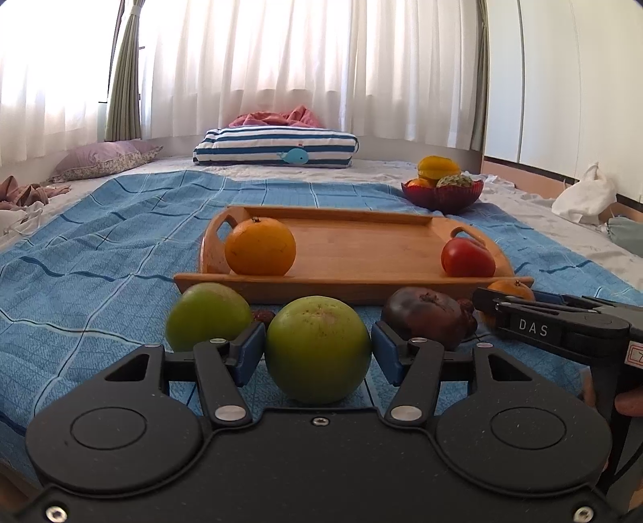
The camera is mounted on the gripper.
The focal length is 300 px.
Q1. Camera distance of the red tomato? (Unit: meters)
A1. 0.290 metres

Q2. Camera distance of the large orange? (Unit: meters)
A2. 0.254 metres

Q3. Width of the large orange please. (Unit: meters)
A3. 0.065 metres

Q4. How far apart are the red tomato at (467, 257) and the large orange at (260, 246) in real space, point to point? (Unit: meters)
A4. 0.209 metres

